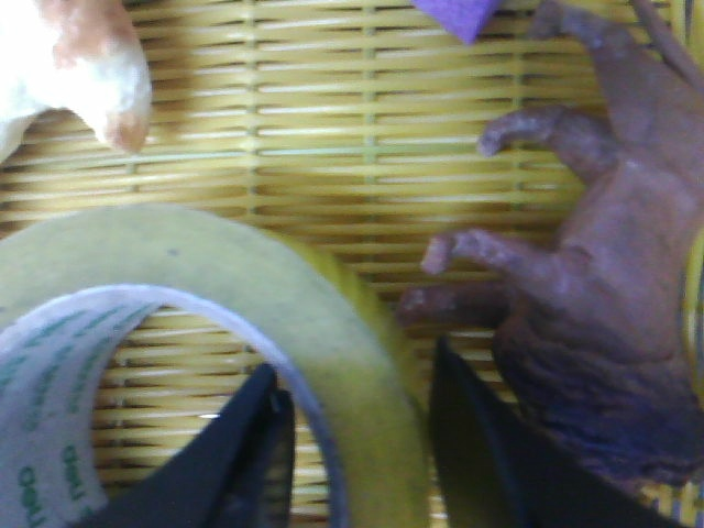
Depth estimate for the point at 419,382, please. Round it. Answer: 11 centimetres
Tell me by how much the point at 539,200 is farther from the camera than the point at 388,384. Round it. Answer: 5 centimetres
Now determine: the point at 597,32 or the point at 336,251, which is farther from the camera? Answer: the point at 336,251
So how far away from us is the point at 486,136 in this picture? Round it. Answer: 14 centimetres
